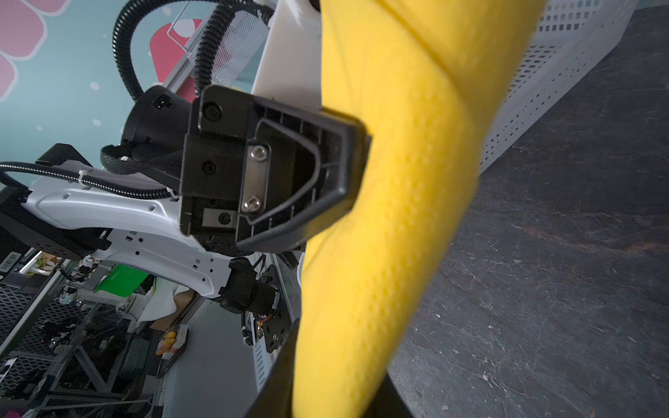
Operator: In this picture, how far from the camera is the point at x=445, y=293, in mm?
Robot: About 314 mm from the camera.
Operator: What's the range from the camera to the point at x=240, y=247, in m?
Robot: 0.101 m.
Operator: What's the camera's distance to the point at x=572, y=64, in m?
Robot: Close to 0.290 m.
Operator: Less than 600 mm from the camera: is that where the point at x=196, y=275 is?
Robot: yes
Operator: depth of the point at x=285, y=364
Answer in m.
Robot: The camera is 0.069 m from the point at x=285, y=364.
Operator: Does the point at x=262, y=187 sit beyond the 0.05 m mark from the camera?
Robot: yes
